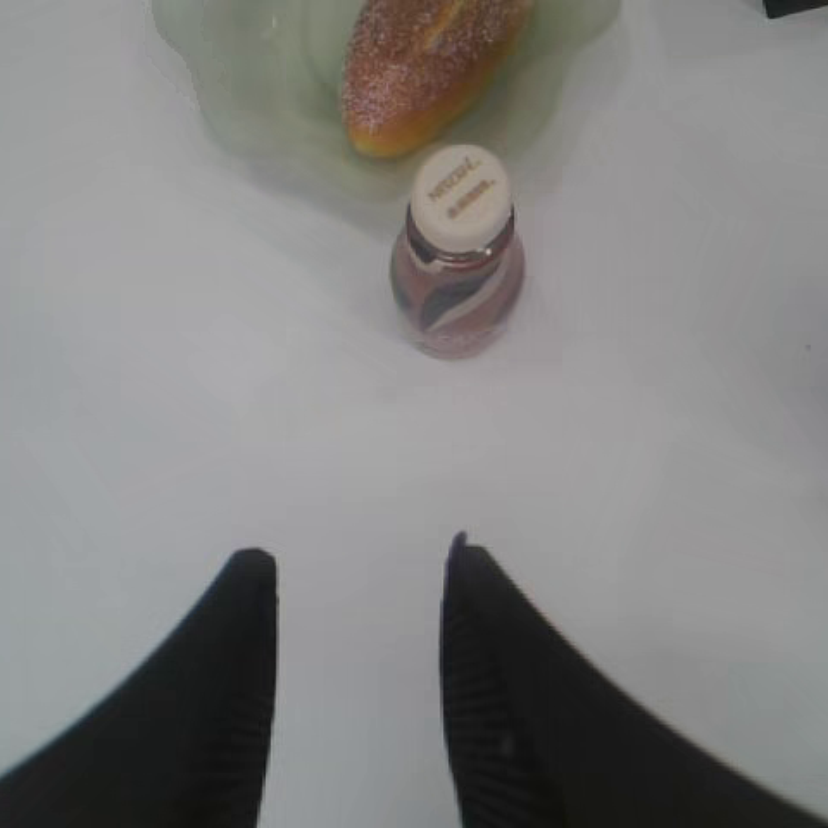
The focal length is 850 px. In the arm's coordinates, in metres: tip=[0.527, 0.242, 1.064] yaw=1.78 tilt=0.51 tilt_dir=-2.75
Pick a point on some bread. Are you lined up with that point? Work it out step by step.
Bread: at (423, 59)
Where the gripper would land: (411, 532)
Offset right in the picture ≈ 0.007 m
Offset up in the picture ≈ 0.212 m
Picture right, in the arm's axes = (cos(yaw), sin(yaw)) = (cos(1.78), sin(1.78)) = (-0.208, 0.978)
Picture up, in the arm's axes = (-sin(yaw), cos(yaw)) = (-0.978, -0.208)
Move = offset right × picture right + offset up × picture up = 0.007 × (-0.208, 0.978) + 0.212 × (-0.978, -0.208) = (-0.209, -0.037) m
Goal = tip + move = (0.527, 0.242) + (-0.209, -0.037) = (0.318, 0.205) m
Distance to move = √((-0.209)² + (-0.037)²) = 0.212 m
Lined up (within 0.02 m)? 0.212 ≥ 0.02, so no
